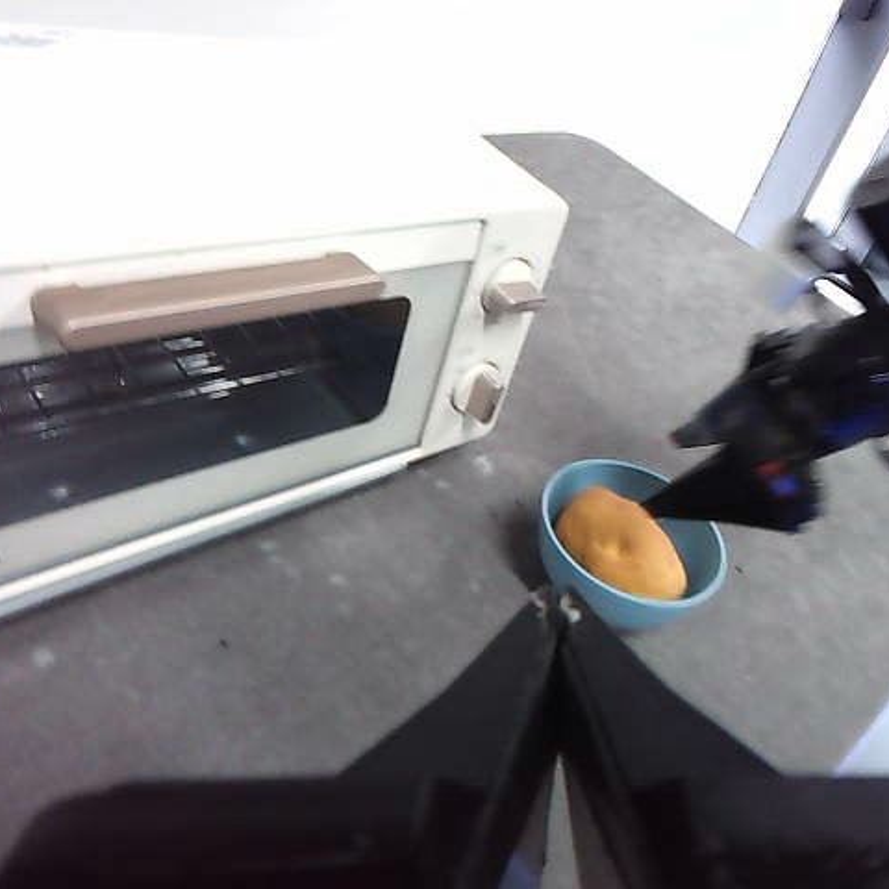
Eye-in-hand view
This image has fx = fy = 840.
Q1. Could you work out how far sideways the hand needs to shift to line up with the blue bowl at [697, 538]? A rough figure will do.
A1. 9 cm to the right

Q2. Could you work out how far sideways the hand needs to shift to line up with the beige handle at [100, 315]? A rough figure will do.
A2. 16 cm to the left

Q3. How far ahead of your fingertips is the blue bowl, counting only the way the gripper faces? A rough figure will do.
A3. 38 cm

Q4. How far forward, along the gripper's axis, is the beige handle from the tips of the jaws? A rough figure will do.
A4. 19 cm

